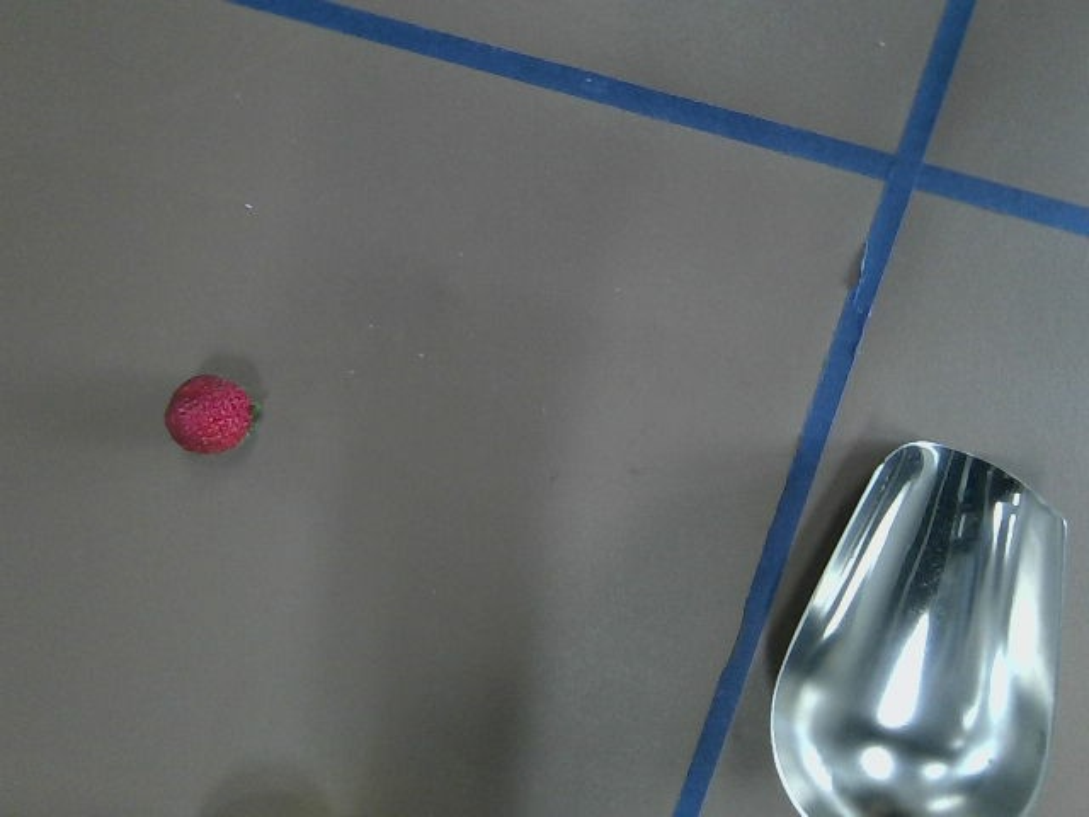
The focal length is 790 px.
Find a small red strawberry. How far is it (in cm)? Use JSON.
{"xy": [210, 412], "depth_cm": 30.2}
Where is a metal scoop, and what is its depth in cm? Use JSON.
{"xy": [912, 705], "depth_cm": 29.0}
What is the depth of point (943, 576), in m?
0.29
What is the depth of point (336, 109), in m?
0.31
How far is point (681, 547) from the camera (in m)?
0.31
